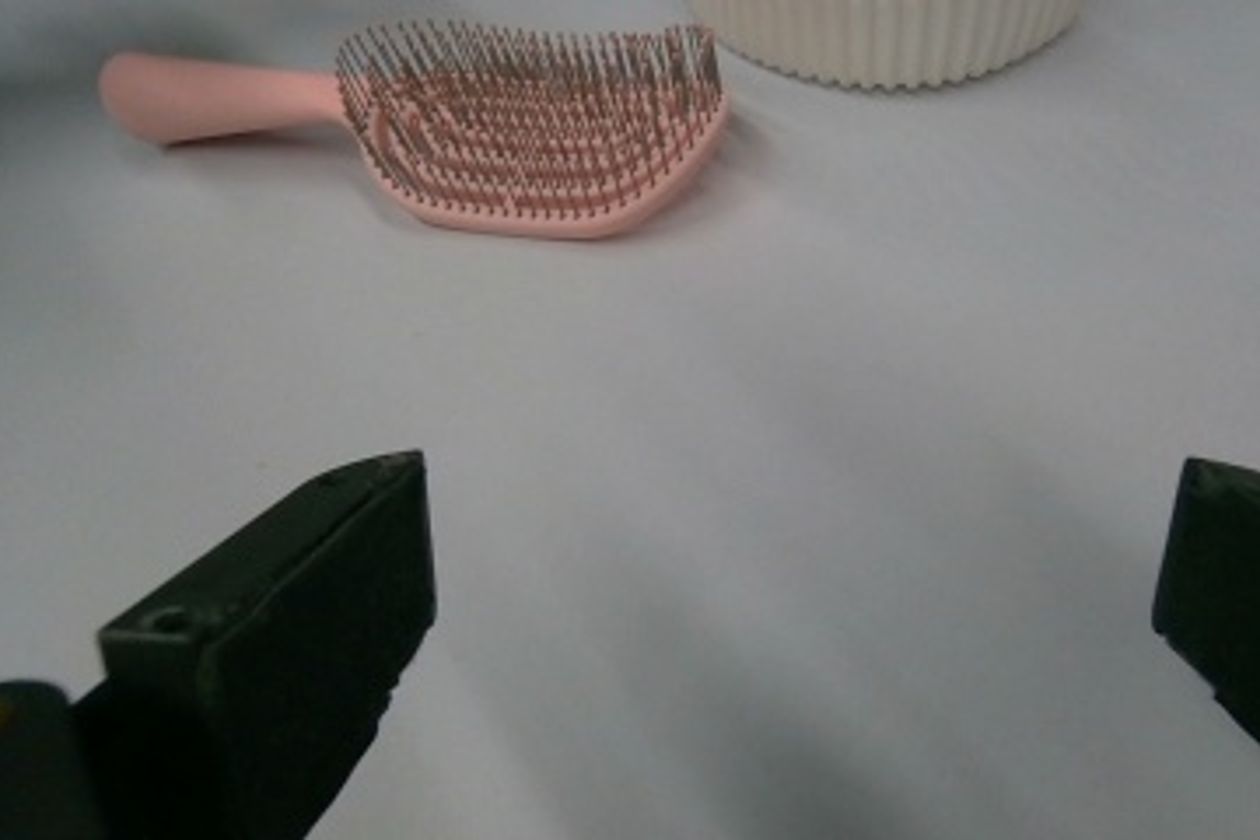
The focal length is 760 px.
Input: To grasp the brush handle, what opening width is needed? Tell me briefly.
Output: About 2.3 cm.
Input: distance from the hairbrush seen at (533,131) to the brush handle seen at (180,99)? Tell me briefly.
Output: 12.9 cm
